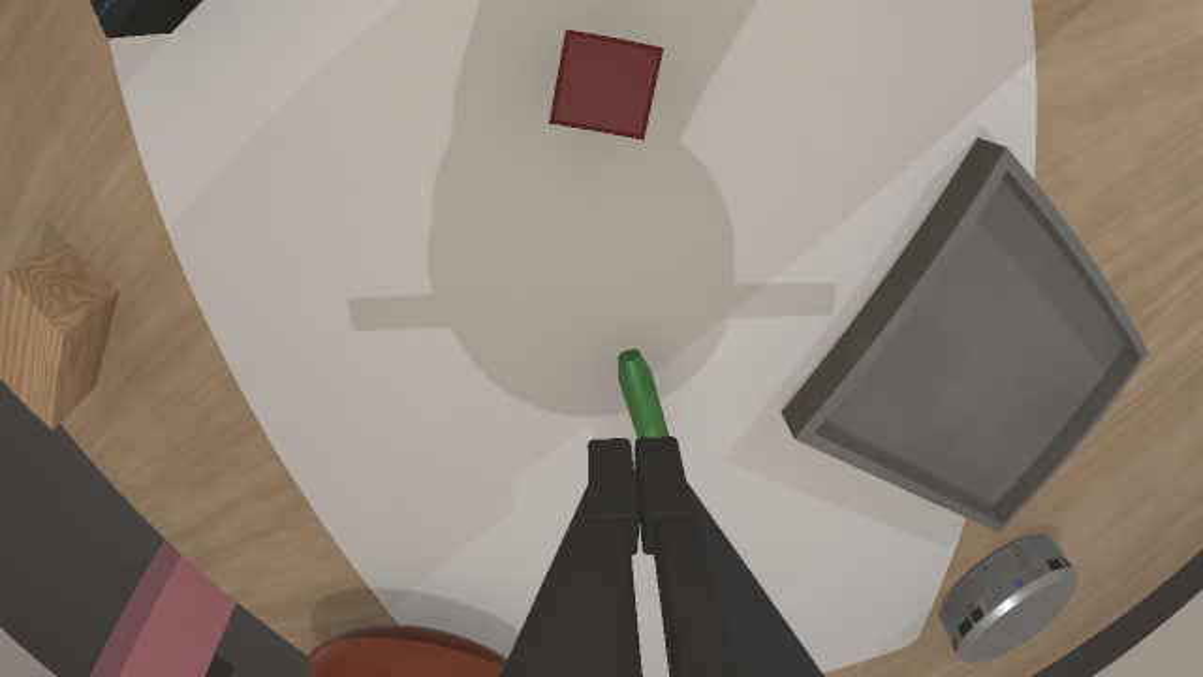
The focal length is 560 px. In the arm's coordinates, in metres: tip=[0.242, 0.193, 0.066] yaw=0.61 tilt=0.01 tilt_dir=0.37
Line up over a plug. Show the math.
Plug: at (641, 395)
Spot straight below the gripper: (623, 388)
Gap right in the picture ~ 0.004 m
Gap up in the picture ~ 0.004 m
Picture right, in the arm's axes = (cos(yaw), sin(yaw)) = (cos(0.61), sin(0.61)) = (0.820, 0.573)
Picture up, in the arm's axes = (-sin(yaw), cos(yaw)) = (-0.573, 0.820)
Move = gap right * picture right + gap up * picture up = 0.004 * (0.820, 0.573) + 0.004 * (-0.573, 0.820) = (0.001, 0.006) m
New position = tip + move = (0.242, 0.193) + (0.001, 0.006) = (0.243, 0.199) m
Distance to move = sqrt(0.001**2 + 0.006**2) = 0.006 m
Lined up to begin with (within 0.02 m)? 0.006 < 0.02, so yes
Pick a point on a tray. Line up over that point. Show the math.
Tray: at (974, 352)
Spot straight below the gripper: (623, 388)
Gap right in the picture ~ 0.125 m
Gap up in the picture ~ 0.009 m
Picture right, in the arm's axes = (cos(yaw), sin(yaw)) = (cos(0.61), sin(0.61)) = (0.820, 0.573)
Picture up, in the arm's axes = (-sin(yaw), cos(yaw)) = (-0.573, 0.820)
Move = gap right * picture right + gap up * picture up = 0.125 * (0.820, 0.573) + 0.009 * (-0.573, 0.820) = (0.097, 0.079) m
New position = tip + move = (0.242, 0.193) + (0.097, 0.079) = (0.339, 0.272) m
Distance to move = sqrt(0.097**2 + 0.079**2) = 0.125 m
Lined up to begin with (within 0.02 m)? 0.125 >= 0.02, so no
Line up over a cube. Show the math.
Cube: at (606, 85)
Spot straight below the gripper: (623, 388)
Gap right in the picture ~ -0.006 m
Gap up in the picture ~ 0.089 m
Picture right, in the arm's axes = (cos(yaw), sin(yaw)) = (cos(0.61), sin(0.61)) = (0.820, 0.573)
Picture up, in the arm's axes = (-sin(yaw), cos(yaw)) = (-0.573, 0.820)
Move = gap right * picture right + gap up * picture up = -0.006 * (0.820, 0.573) + 0.089 * (-0.573, 0.820) = (-0.056, 0.070) m
New position = tip + move = (0.242, 0.193) + (-0.056, 0.070) = (0.186, 0.263) m
Distance to move = sqrt((-0.056)**2 + 0.070**2) = 0.090 m
Lined up to begin with (within 0.02 m)? 0.090 >= 0.02, so no
